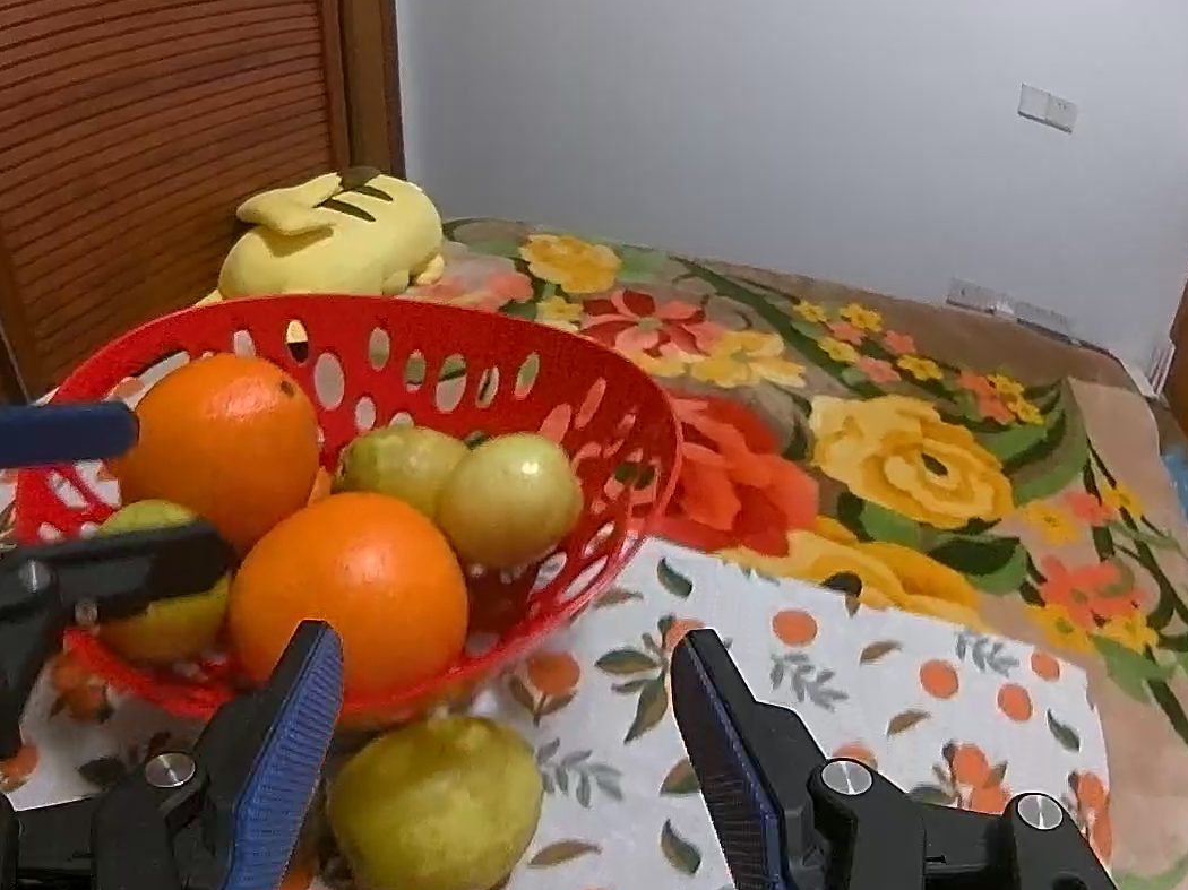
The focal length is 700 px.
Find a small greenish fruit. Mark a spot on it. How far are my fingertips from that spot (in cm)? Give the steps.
Where the fingertips would meet: pixel (512, 648), depth ~ 12.9 cm
Small greenish fruit: pixel (509, 506), depth ~ 24.7 cm
Forward = object depth - fingertip depth = 24.7 - 12.9 = 11.8 cm
Right of the fingertips ~ 0.0 cm
Down from the fingertips ~ -1.9 cm
Distance = sqrt(forward**2 + right**2 + down**2) = sqrt(11.8**2 + 0.0**2 + (-1.9)**2) = 12.0 cm
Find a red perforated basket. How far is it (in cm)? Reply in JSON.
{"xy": [370, 363], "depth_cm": 34.7}
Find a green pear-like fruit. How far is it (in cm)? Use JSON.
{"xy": [433, 812], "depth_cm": 17.4}
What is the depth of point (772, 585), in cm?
30.4
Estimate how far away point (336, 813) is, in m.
0.18
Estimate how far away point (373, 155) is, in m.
1.94
